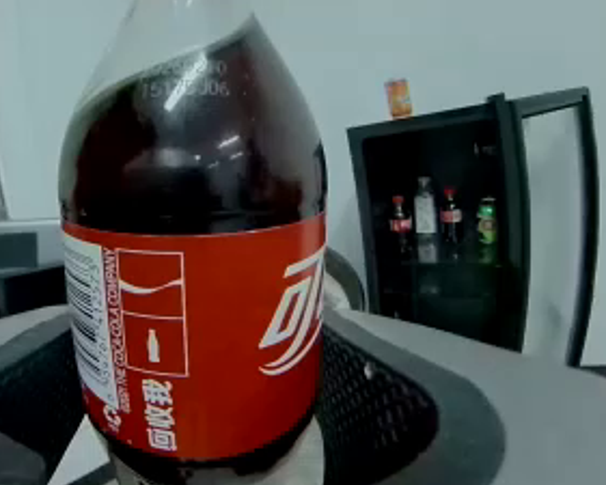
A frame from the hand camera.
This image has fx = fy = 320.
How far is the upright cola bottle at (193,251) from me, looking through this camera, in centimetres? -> approx. 6.7 cm
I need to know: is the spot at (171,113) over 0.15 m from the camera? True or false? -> false
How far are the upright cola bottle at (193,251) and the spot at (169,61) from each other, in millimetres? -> approx. 45 mm
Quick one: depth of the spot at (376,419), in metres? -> approx. 0.091 m
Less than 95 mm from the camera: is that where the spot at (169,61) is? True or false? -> true
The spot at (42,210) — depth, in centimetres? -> approx. 72.8 cm
